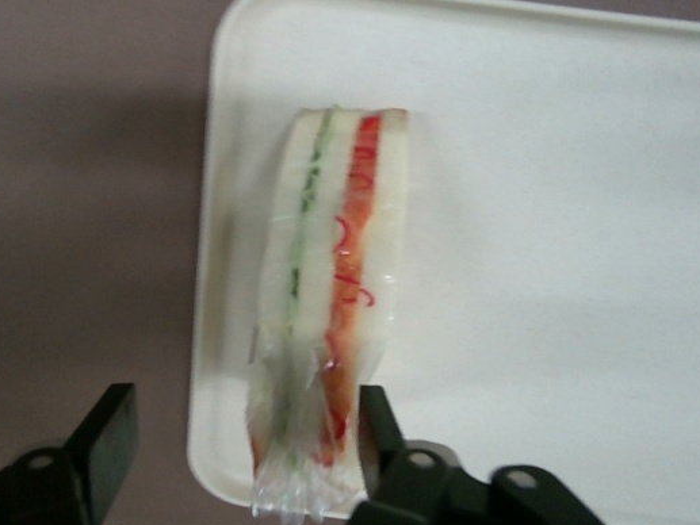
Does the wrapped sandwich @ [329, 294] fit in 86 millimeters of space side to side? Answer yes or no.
Yes.
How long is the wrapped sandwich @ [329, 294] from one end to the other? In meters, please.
0.148
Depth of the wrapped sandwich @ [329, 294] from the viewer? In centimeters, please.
16.7
